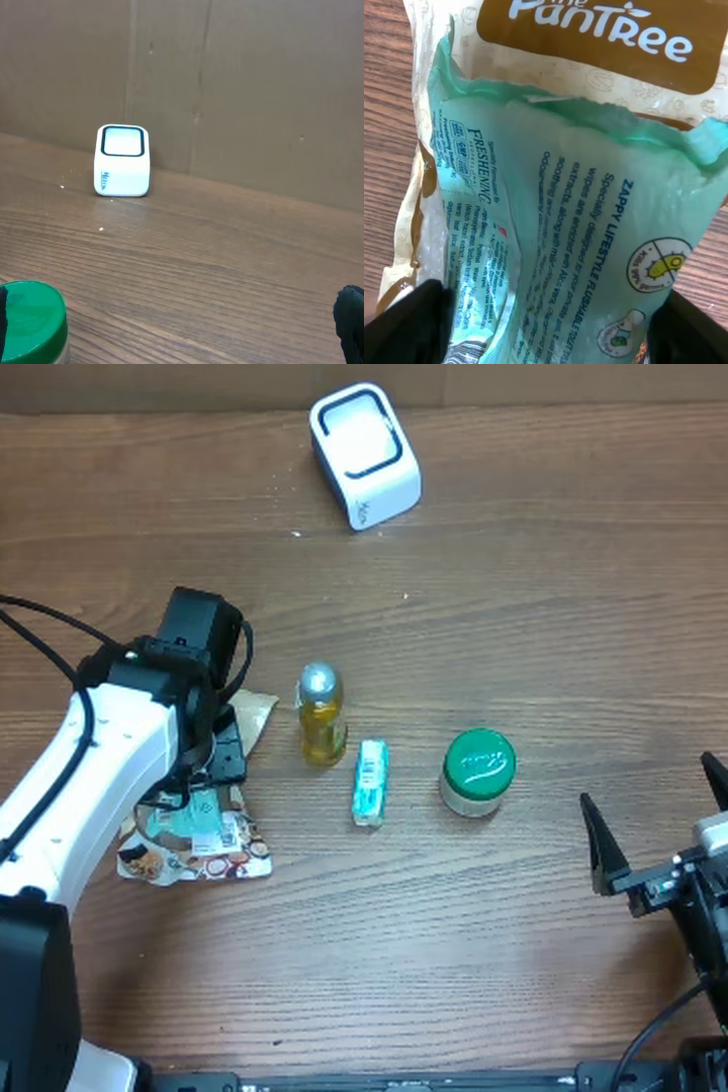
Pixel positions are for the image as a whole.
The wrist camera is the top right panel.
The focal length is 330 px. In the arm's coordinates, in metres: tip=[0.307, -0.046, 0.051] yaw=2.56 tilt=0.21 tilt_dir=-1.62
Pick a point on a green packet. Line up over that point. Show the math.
Green packet: at (567, 211)
Where the gripper would land: (535, 299)
Offset right in the picture ~ 0.009 m
Offset up in the picture ~ 0.034 m
Picture right, in the arm's axes = (cos(yaw), sin(yaw)) = (cos(2.56), sin(2.56)) = (-0.836, 0.549)
Picture up, in the arm's axes = (-sin(yaw), cos(yaw)) = (-0.549, -0.836)
Move = offset right * picture right + offset up * picture up = 0.009 * (-0.836, 0.549) + 0.034 * (-0.549, -0.836) = (-0.026, -0.023) m
Goal = tip + move = (0.307, -0.046) + (-0.026, -0.023) = (0.281, -0.069) m
Distance to move = sqrt((-0.026)**2 + (-0.023)**2) = 0.035 m
Already lined up (within 0.02 m)? 0.035 >= 0.02, so no
